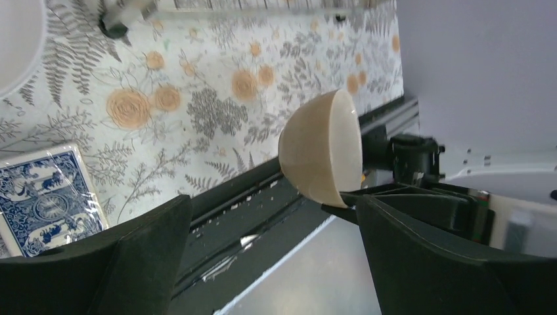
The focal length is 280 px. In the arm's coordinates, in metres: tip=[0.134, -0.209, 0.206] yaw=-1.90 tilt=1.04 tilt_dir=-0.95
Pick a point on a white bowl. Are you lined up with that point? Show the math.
White bowl: pixel (320, 140)
Where the gripper would land if lowered vertically: (143, 165)
Offset right in the picture: about 0.086 m
Offset up in the picture: about 0.027 m
Picture right, in the arm's axes = (cos(yaw), sin(yaw)) = (cos(-1.90), sin(-1.90)) = (-0.323, -0.946)
Picture up, in the arm's axes = (-sin(yaw), cos(yaw)) = (0.946, -0.323)
Move = offset right * picture right + offset up * picture up = 0.086 * (-0.323, -0.946) + 0.027 * (0.946, -0.323) = (-0.002, -0.090) m
Target = tip + move = (0.134, -0.209) + (-0.002, -0.090) = (0.132, -0.299) m
Length of the move = sqrt((-0.002)^2 + (-0.090)^2) = 0.090 m
Lined up (within 0.02 m)? 0.090 >= 0.02, so no
